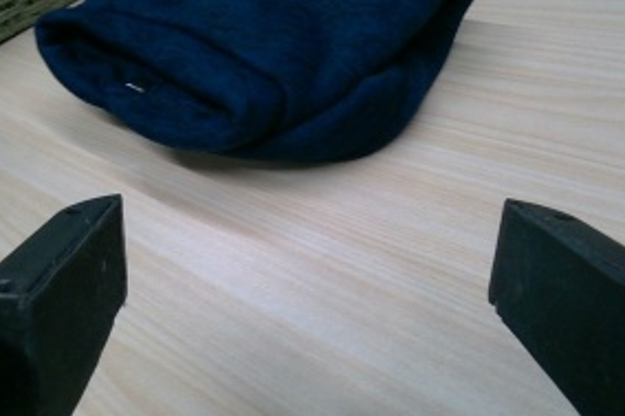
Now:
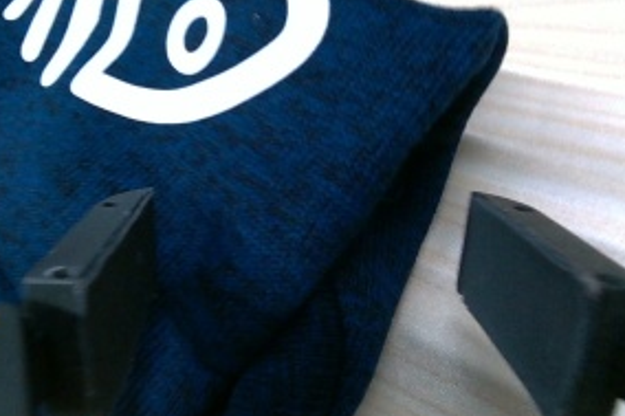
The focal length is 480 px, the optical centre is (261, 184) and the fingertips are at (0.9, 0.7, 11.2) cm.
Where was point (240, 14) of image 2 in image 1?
out of view
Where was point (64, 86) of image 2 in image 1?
out of view
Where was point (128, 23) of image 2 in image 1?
out of view
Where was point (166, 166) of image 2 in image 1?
[316, 10]
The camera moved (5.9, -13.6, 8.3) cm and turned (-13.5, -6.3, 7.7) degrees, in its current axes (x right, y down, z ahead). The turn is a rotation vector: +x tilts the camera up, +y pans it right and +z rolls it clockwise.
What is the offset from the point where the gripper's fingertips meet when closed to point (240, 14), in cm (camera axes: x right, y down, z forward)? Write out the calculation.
Same point in image 1: out of view, so can't triangulate
Depth ≈ 11.5 cm
Right of the camera = (x − centre x) × depth / focal length = (240 − 261) × 11.5 / 480 = -0.5 cm
Down from the camera = (y − centre y) × depth / focal length = (14 − 184) × 11.5 / 480 = -4.1 cm
From the fingertips = (right, down, depth) − fingertips = (-0.5, -4.1, 11.5) − (0.9, 0.7, 11.2) = (-1.4, -4.8, 0.3) cm
Is that point where the fingertips would close? no
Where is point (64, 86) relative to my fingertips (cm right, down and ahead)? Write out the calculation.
Same point in image 1: out of view, so can't triangulate
Depth ≈ 14.1 cm
Right of the camera = (x − centre x) × depth / focal length = (64 − 261) × 14.1 / 480 = -5.8 cm
Down from the camera = (y − centre y) × depth / focal length = (86 − 184) × 14.1 / 480 = -2.9 cm
From the fingertips = (right, down, depth) − fingertips = (-5.8, -2.9, 14.1) − (0.9, 0.7, 11.2) = (-6.7, -3.6, 2.9) cm
Is that point where the fingertips would close? no
